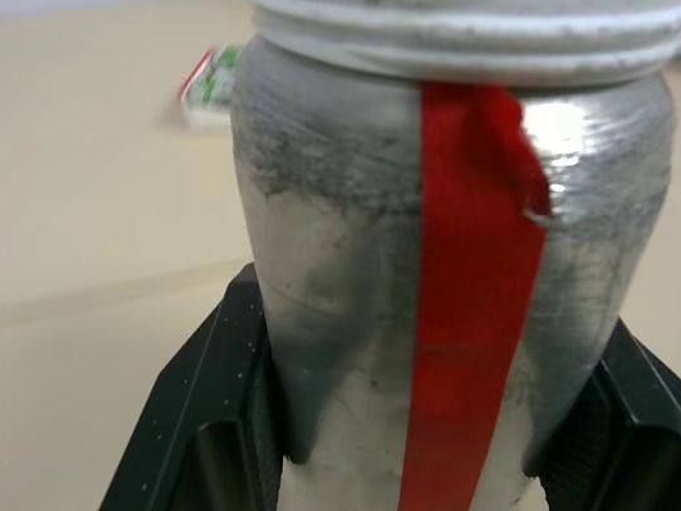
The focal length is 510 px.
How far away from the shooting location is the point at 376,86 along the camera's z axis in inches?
2.01

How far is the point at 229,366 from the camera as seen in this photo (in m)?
0.064

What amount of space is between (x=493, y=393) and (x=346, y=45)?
1.62 inches

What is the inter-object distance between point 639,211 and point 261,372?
49mm

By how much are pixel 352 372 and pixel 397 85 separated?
3.2 centimetres

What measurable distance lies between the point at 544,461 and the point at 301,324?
0.134 ft

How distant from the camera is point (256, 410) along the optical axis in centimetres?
6.3

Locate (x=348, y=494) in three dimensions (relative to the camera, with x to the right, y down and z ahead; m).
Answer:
(0.001, 0.034, 0.072)

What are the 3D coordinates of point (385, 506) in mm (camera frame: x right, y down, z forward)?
(6, 35, 70)

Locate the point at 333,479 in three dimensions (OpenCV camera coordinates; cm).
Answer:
(-0.1, 3.1, 7.1)

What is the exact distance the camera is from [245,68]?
5.9 centimetres

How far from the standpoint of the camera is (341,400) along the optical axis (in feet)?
0.200

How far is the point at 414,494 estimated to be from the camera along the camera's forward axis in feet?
0.221

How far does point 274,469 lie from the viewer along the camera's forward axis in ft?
0.240

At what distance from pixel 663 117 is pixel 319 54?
0.040 m

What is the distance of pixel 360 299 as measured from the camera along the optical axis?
54mm

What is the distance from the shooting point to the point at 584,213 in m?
0.052

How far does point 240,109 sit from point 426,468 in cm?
4.9
